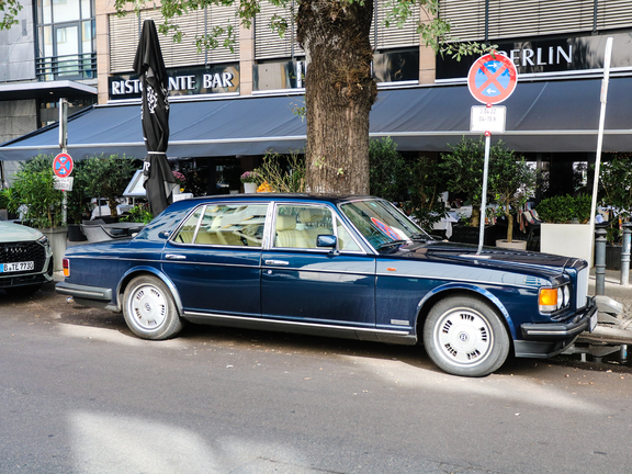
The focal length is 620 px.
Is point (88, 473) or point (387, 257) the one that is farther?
point (387, 257)

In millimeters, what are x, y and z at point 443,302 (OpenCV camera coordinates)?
(1062, 542, 5174)

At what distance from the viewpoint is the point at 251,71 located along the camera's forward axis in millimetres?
17329

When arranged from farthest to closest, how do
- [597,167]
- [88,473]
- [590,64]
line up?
[590,64]
[597,167]
[88,473]

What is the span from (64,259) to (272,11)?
12.3 m

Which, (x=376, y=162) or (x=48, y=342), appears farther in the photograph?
(x=376, y=162)

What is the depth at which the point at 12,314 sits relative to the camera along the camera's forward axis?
785cm

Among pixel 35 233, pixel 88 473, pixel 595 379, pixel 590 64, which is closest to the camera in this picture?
pixel 88 473

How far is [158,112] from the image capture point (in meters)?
10.3

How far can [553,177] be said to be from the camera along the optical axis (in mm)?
14273

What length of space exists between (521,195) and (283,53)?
8.77 meters

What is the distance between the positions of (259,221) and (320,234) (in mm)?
678

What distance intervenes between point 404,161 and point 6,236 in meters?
6.68

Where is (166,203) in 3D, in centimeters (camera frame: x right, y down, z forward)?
(-250, -56, 1042)

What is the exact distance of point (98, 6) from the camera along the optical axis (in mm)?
19342

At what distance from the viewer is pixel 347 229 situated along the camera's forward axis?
5.60 metres

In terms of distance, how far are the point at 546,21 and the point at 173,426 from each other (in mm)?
13195

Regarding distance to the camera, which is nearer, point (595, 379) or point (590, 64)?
point (595, 379)

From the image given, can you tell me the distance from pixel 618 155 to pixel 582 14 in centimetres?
320

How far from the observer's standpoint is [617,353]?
6006 millimetres

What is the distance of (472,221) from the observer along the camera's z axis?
37.6 feet

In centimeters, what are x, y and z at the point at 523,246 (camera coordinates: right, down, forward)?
(364, 16, 1089)

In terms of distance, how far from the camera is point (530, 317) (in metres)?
4.89
